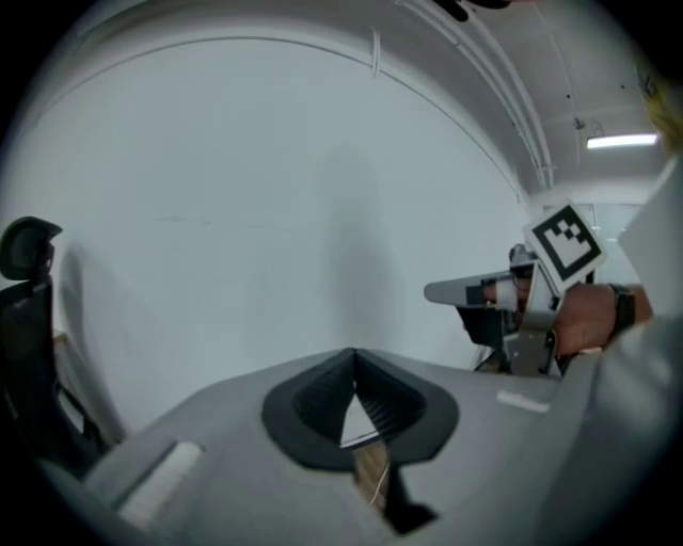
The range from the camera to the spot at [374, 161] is 56.1 centimeters.
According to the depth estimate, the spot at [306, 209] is 48.3 centimeters from the camera.
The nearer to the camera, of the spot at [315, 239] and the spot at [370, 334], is the spot at [315, 239].
